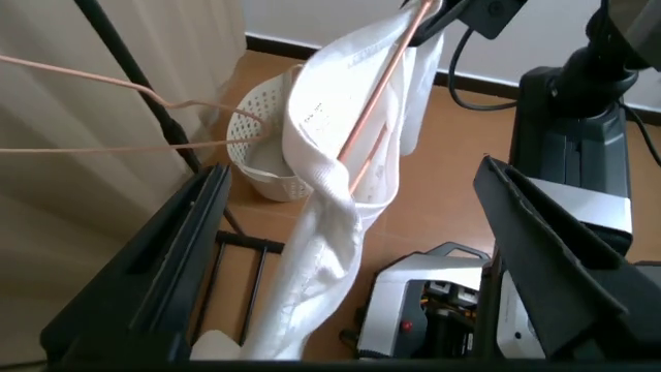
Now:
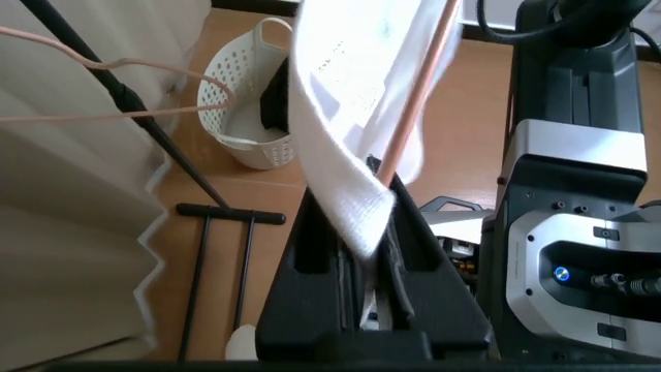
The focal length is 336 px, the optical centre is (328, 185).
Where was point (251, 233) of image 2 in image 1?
[262, 261]
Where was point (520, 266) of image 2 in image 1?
[510, 311]
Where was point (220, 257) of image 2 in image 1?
[231, 283]
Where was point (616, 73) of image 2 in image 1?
[606, 142]
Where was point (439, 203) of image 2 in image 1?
[447, 248]
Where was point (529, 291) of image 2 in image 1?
[518, 335]
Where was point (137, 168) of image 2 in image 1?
[165, 191]
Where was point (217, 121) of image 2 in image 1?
[242, 153]
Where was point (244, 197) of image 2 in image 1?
[259, 226]
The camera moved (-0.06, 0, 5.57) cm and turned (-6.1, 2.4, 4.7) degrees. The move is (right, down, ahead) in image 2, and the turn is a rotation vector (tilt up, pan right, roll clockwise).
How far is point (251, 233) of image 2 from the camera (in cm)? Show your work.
In image 1: (262, 261)
Lens distortion: small
With the camera's turn undone = (262, 261) rotated by (6.1, -2.4, -4.7) degrees = (254, 230)
Disparity in x = 254 - 251 = 3 px, too small to triangulate
Depth: about 125.4 cm
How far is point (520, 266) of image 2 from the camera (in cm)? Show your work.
In image 1: (510, 311)
Lens distortion: small
With the camera's turn undone = (510, 311) rotated by (6.1, -2.4, -4.7) degrees = (495, 256)
Disparity in x = 495 - 520 = -25 px
Pixels from centre = 495 - 328 = 167 px
Depth = (focal length * move right - pixels from centre * move ahead) / disparity = (336 * (-0.06) - 167 * 5.57) / (-25) = (-20.16 - 930.19) / (-25) = -950.35 / (-25) = 38.0 cm
